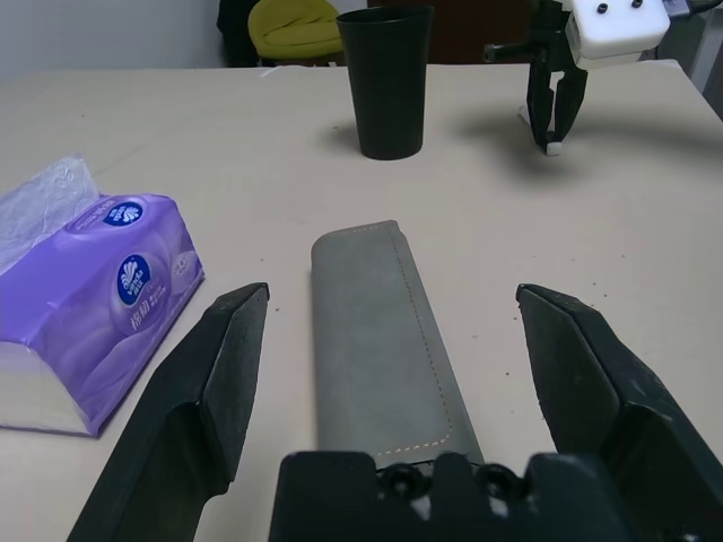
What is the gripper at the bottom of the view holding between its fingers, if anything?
Nothing; not gripping anything
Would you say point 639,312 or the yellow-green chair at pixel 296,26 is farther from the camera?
yellow-green chair at pixel 296,26
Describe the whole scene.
A pale table holds a grey stitched case in the middle, a purple pack of tissues on the left and a black cup toward the back. Black gripper fingers frame the view from below, and another gripper with a white body reaches in at the upper right. Something yellow-green, like a chair, is behind the table.
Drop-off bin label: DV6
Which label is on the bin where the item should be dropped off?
The drop-off bin is labelled DV6.
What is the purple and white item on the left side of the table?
It is a soft plastic pack of tissues with one tissue sticking out.
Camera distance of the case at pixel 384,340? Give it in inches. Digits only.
8.3
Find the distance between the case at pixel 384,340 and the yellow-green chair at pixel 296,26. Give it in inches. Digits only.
80.0
